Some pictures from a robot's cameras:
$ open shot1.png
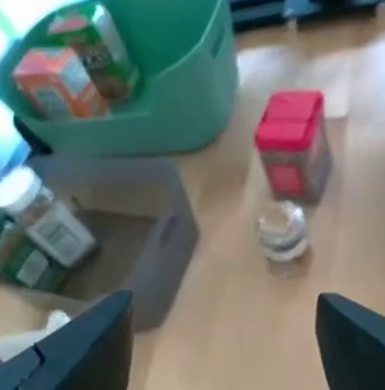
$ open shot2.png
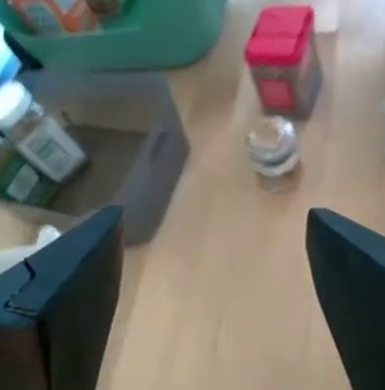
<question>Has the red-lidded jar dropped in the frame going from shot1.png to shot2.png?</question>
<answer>no</answer>
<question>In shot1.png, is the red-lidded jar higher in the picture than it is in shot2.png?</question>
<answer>no</answer>
